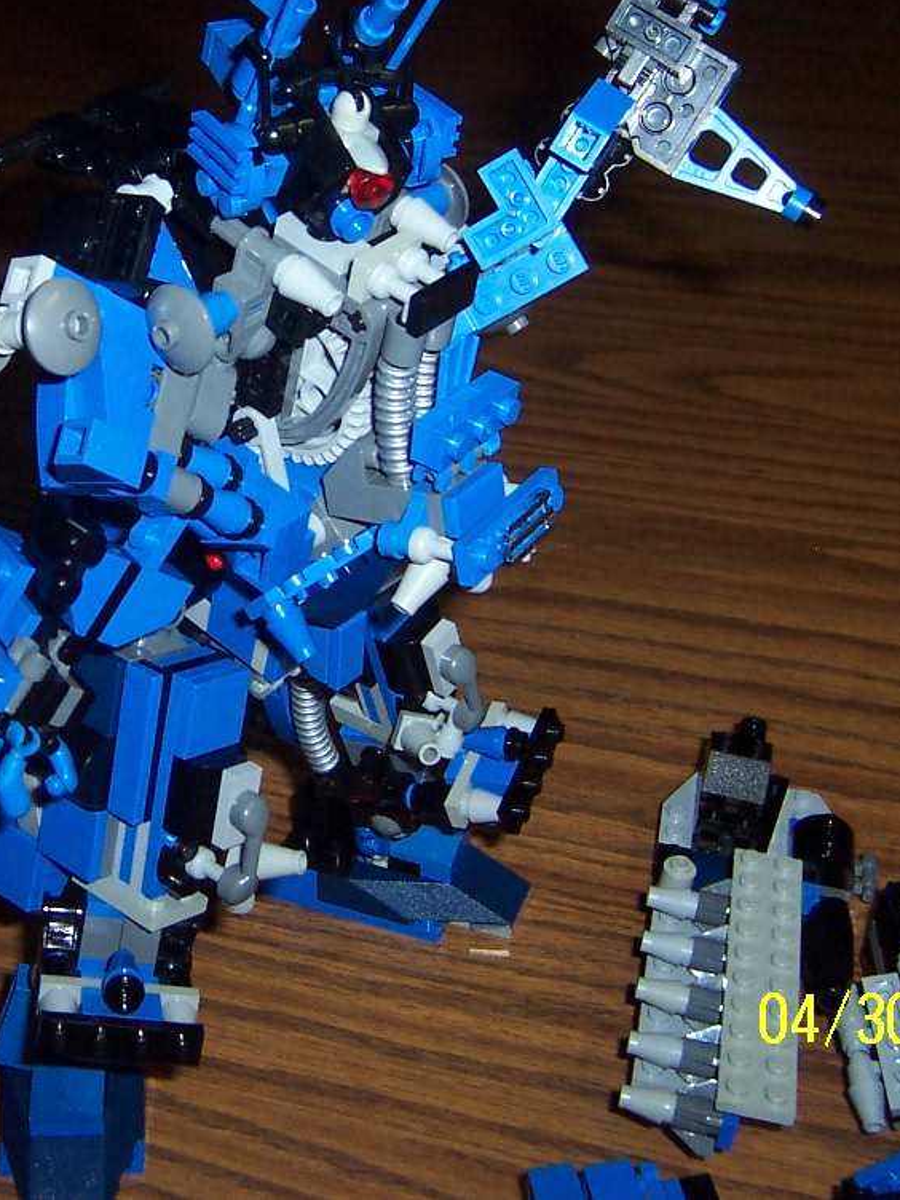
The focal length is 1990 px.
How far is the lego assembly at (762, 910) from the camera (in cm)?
48.4
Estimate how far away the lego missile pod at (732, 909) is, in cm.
48.4
